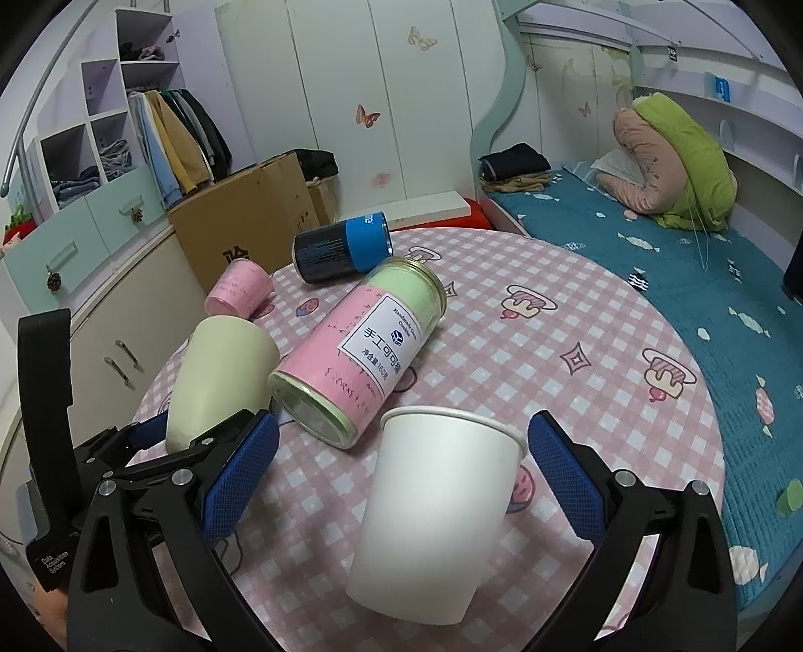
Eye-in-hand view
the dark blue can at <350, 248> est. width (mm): 62
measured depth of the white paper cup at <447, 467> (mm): 108
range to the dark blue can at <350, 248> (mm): 326
